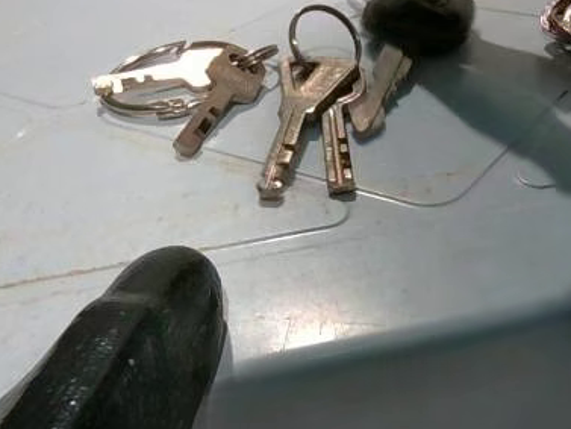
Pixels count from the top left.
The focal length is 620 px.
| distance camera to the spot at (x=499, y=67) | 170mm. |
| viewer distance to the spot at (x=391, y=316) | 105mm. |
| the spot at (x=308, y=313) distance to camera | 109mm. |
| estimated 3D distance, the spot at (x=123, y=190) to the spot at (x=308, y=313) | 60mm. |
